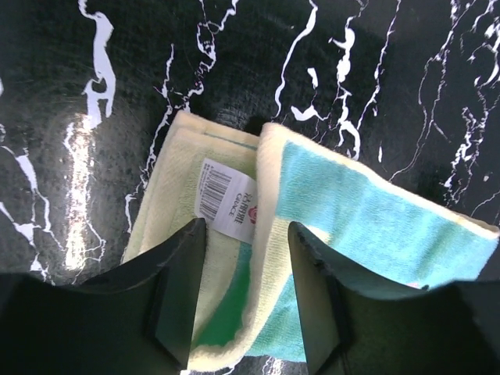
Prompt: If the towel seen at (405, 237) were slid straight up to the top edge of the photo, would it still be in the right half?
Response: yes

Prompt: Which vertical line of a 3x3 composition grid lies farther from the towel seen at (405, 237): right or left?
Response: left

